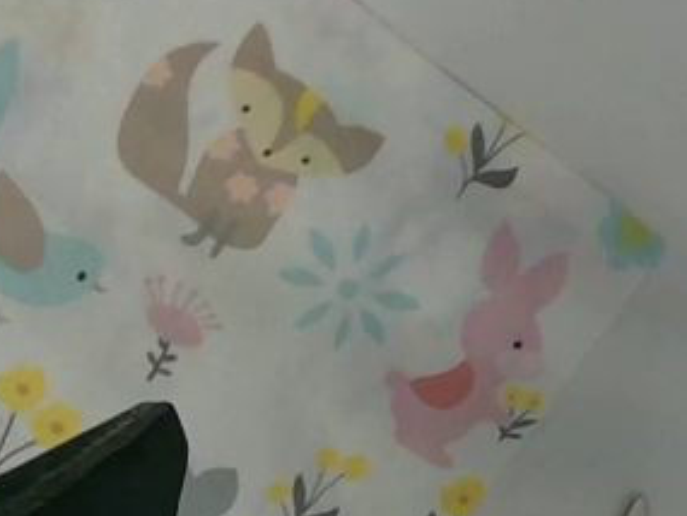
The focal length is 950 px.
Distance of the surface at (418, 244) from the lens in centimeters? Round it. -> 29
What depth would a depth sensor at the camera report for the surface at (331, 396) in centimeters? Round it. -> 30
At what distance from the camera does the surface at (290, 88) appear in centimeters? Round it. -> 28
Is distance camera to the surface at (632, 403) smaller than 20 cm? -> Nope.
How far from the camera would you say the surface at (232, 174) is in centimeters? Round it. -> 29
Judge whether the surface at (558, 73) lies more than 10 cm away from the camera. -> Yep.
